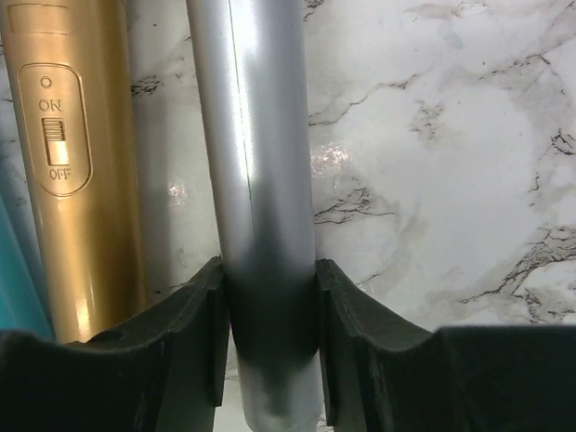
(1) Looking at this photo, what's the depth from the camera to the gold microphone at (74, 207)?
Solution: It's 11.6 cm away.
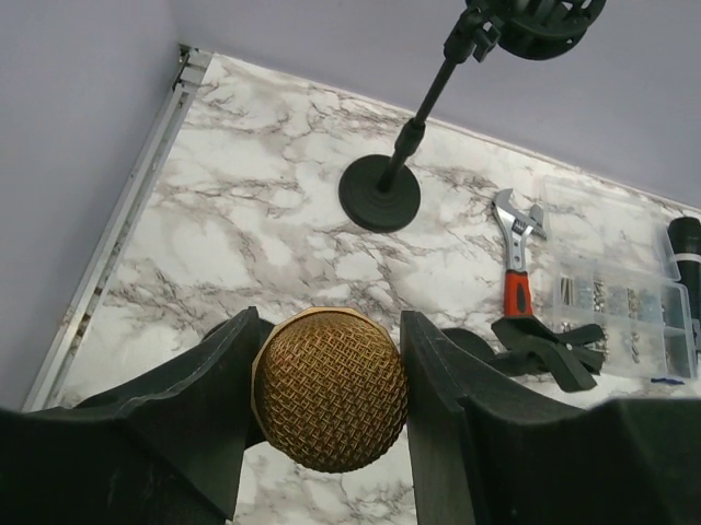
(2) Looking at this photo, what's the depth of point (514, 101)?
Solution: It's 58.0 cm away.
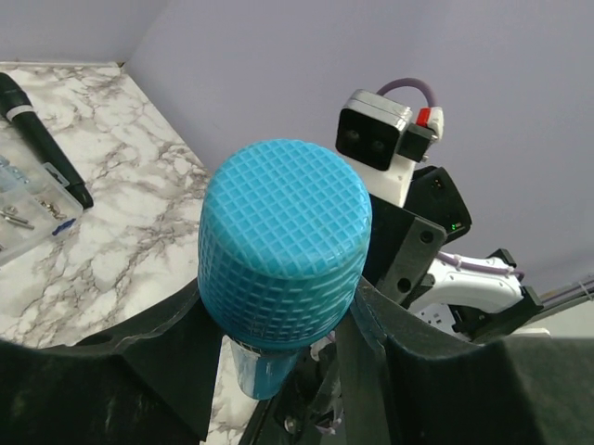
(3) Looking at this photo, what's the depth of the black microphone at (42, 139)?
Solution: It's 53.8 cm away.
